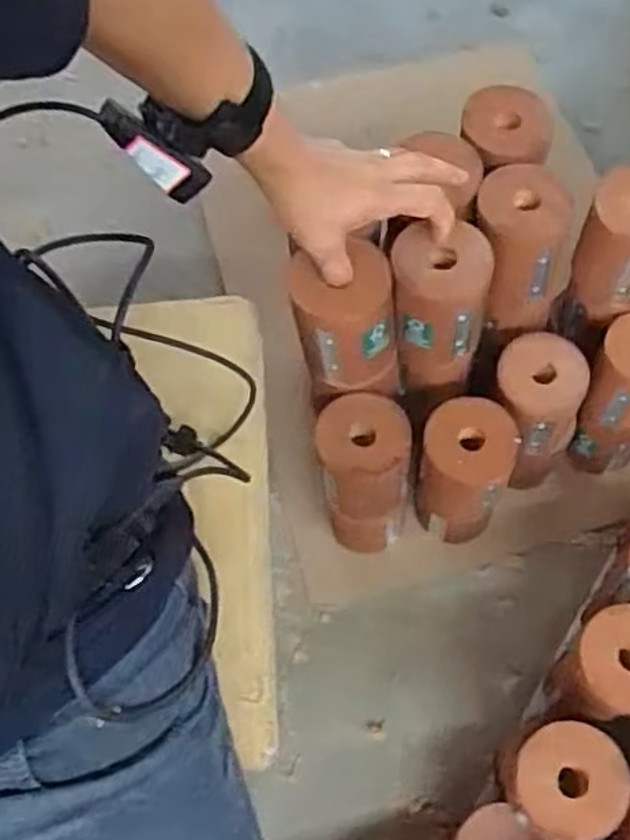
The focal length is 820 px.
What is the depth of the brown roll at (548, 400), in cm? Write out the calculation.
Opposite edges: (539, 331), (539, 485)
Actual size ≈ 14.7 cm
Size in the image = 485 - 331 = 154 px
Depth = focal length * actual size / size in the image = 820 * 14.7 / 154 = 78.3 cm
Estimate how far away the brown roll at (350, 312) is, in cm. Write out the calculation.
Opposite edges: (352, 238), (362, 391)
Actual size ≈ 12.4 cm
Size in the image = sqrt((362 - 352)^2 + (391 - 238)^2) = 153 px
Depth = focal length * actual size / size in the image = 820 * 12.4 / 153 = 66.5 cm
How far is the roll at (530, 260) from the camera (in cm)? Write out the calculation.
Opposite edges: (515, 164), (515, 336)
Actual size ≈ 15.1 cm
Size in the image = 336 - 164 = 172 px
Depth = focal length * actual size / size in the image = 820 * 15.1 / 172 = 72.0 cm
